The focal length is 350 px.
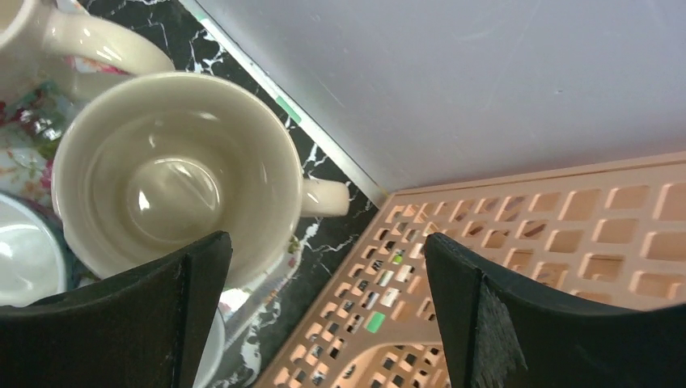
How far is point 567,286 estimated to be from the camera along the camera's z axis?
15.8 centimetres

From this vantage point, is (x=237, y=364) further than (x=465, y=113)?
Yes

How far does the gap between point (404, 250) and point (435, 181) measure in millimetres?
74

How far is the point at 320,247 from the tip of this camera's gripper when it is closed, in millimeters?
173

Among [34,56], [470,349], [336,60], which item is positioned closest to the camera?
[470,349]

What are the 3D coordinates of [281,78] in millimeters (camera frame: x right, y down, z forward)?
(-55, -106, 311)

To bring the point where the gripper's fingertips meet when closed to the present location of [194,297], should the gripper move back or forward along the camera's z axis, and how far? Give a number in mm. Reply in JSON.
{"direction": "back", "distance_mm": 37}

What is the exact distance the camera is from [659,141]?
17.1 cm

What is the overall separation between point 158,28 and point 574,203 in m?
0.309

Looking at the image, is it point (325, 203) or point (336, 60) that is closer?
point (325, 203)

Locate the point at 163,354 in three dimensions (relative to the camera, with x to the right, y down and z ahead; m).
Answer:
(-0.049, 0.043, 0.094)

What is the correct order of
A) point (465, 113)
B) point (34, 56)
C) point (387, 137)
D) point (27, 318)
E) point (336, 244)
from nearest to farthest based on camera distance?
point (27, 318) → point (34, 56) → point (465, 113) → point (387, 137) → point (336, 244)

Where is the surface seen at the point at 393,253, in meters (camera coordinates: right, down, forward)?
(0.040, 0.045, 0.284)

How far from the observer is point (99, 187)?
0.140 metres

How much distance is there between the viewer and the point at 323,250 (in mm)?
321

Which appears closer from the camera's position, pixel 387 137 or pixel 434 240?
pixel 434 240

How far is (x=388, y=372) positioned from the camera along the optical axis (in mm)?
314

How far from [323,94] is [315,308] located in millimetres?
186

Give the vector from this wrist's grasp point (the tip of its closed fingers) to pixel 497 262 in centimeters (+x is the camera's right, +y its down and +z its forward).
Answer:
(9.5, 1.9, 4.8)

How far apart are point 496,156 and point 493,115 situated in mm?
36

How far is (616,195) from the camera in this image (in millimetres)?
173

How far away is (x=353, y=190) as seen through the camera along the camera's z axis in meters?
0.340

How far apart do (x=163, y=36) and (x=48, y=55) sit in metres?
0.147

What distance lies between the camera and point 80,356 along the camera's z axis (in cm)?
6.4

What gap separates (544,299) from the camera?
0.075 metres

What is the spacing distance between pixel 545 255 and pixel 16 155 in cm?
31.9

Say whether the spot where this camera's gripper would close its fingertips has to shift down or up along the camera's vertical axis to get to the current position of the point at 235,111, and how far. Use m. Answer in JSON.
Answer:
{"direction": "up", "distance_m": 0.054}
